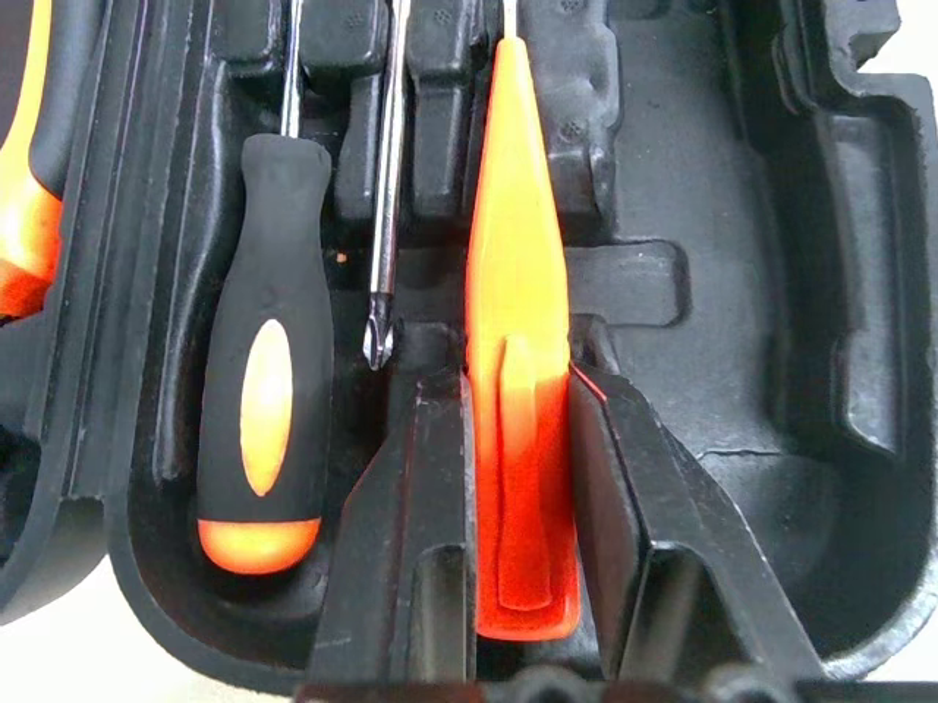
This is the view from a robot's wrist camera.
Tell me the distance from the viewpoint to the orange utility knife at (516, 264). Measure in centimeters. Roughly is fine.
9
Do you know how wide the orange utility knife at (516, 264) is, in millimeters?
16
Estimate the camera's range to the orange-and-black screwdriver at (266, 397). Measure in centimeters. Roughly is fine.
10
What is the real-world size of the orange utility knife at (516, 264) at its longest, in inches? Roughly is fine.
4
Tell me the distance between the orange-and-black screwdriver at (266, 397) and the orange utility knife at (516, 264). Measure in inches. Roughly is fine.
2
